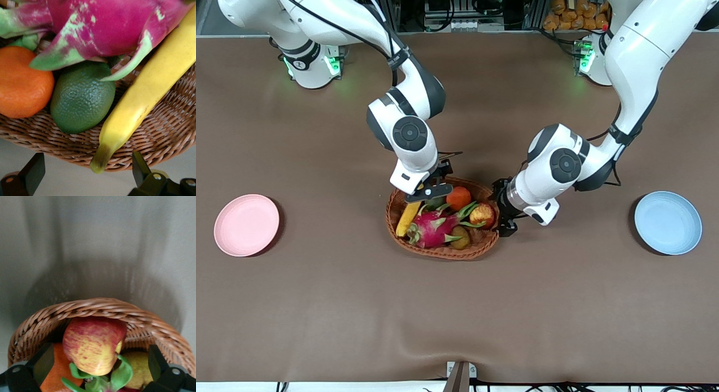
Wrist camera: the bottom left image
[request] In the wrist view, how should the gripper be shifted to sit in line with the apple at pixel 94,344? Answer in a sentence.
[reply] To point right at the apple at pixel 94,344, I need to shift 0.7 centimetres left and 1.2 centimetres up.
